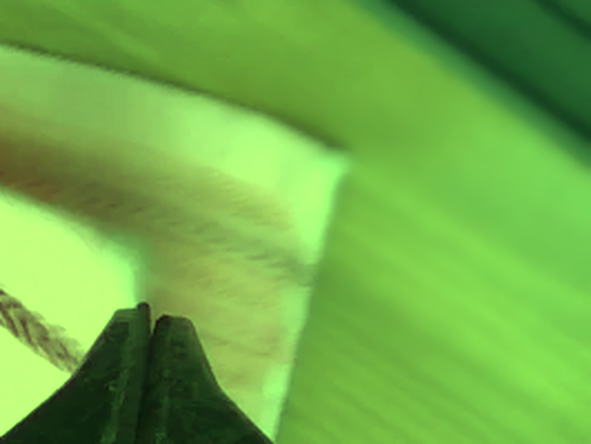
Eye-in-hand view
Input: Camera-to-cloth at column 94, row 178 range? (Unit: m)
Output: about 0.227 metres
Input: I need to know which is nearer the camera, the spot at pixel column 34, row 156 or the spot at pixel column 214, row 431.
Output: the spot at pixel column 214, row 431
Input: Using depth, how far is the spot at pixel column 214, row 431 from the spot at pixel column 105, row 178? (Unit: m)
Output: about 0.145 metres
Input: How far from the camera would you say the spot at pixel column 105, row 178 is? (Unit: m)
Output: about 0.226 metres
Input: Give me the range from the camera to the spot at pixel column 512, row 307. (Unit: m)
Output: about 0.225 metres
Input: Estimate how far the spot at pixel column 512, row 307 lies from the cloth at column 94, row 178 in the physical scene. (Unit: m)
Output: about 0.112 metres
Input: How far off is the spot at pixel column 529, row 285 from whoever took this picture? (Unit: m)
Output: about 0.221 metres
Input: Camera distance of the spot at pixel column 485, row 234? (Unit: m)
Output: about 0.217 metres
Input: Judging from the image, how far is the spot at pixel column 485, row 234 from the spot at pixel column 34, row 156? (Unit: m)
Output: about 0.118 metres
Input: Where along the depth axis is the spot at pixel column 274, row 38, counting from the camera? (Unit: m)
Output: about 0.205 metres
